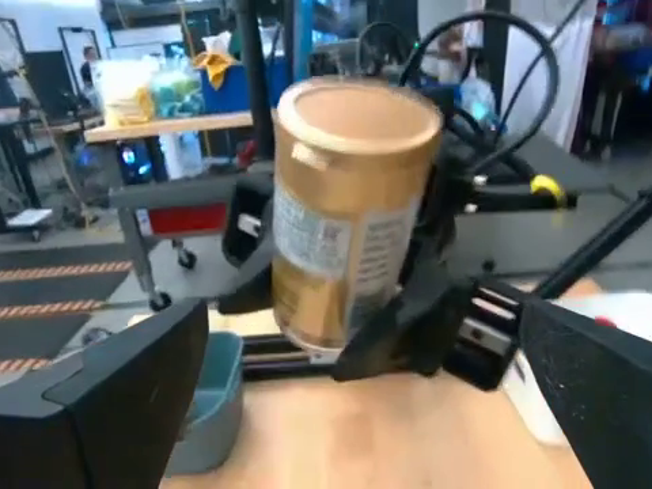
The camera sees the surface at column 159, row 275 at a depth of 2.7 metres.
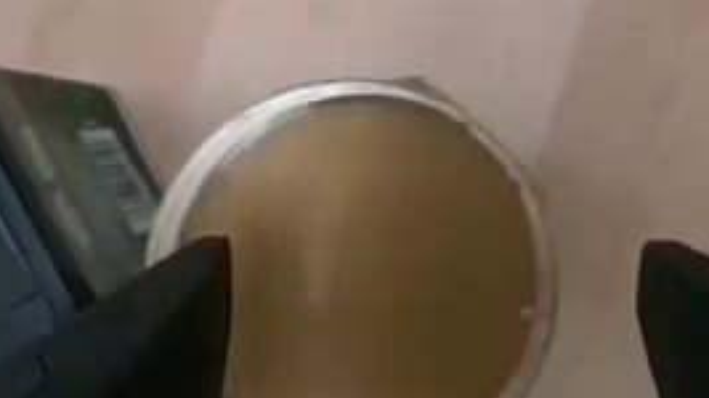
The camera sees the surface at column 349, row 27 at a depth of 0.2 metres.
